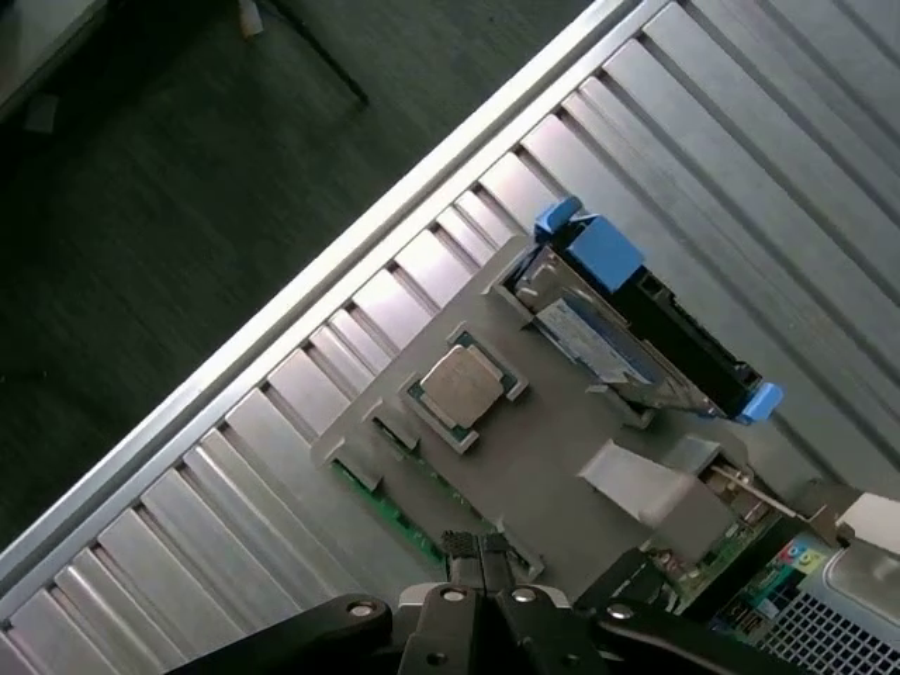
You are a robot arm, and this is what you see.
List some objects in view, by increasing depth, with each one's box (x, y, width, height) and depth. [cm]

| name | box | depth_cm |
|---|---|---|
| green circuit board | [648, 512, 131, 101] | 29.4 |
| green circuit board | [332, 461, 112, 101] | 34.8 |

